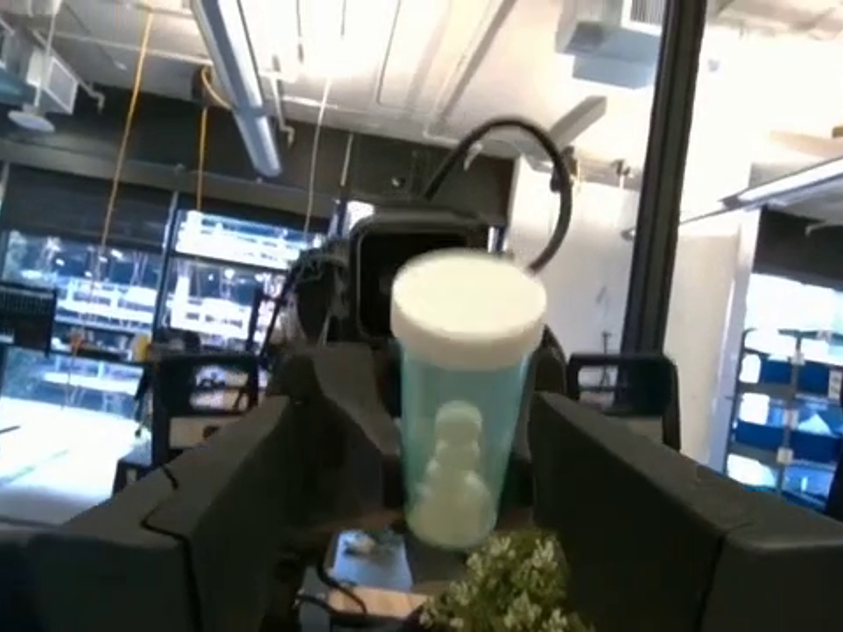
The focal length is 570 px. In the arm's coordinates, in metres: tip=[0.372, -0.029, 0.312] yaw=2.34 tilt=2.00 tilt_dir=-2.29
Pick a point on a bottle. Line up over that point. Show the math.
Bottle: pixel (466, 422)
Where the gripper would land: (407, 432)
Error right in the picture: about 0.009 m
Error up in the picture: about -0.009 m
Picture right, in the arm's axes = (cos(yaw), sin(yaw)) = (cos(2.34), sin(2.34)) = (-0.696, 0.718)
Picture up, in the arm's axes = (-sin(yaw), cos(yaw)) = (-0.718, -0.696)
Move = error right * picture right + error up * picture up = 0.009 * (-0.696, 0.718) + (-0.009) * (-0.718, -0.696) = (0.000, 0.013) m
Goal = tip + move = (0.372, -0.029) + (0.000, 0.013) = (0.372, -0.016) m
Distance to move = sqrt(0.000^2 + 0.013^2) = 0.013 m
Lined up before the move (within 0.02 m)? 0.013 < 0.02, so yes
